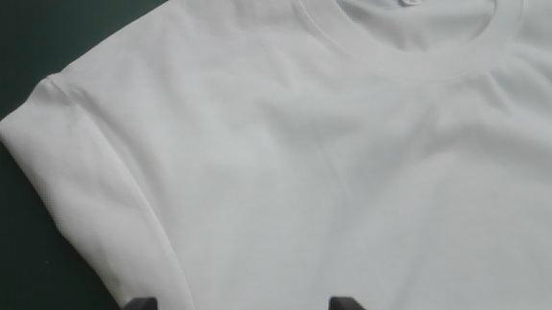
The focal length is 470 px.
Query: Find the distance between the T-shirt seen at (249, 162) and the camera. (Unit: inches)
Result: That's 10.8 in.
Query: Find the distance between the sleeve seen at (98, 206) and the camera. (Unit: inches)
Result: That's 9.4 in.
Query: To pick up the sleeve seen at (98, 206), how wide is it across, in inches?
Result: About 1.8 in.
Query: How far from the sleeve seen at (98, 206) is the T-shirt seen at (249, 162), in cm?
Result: 8.8 cm
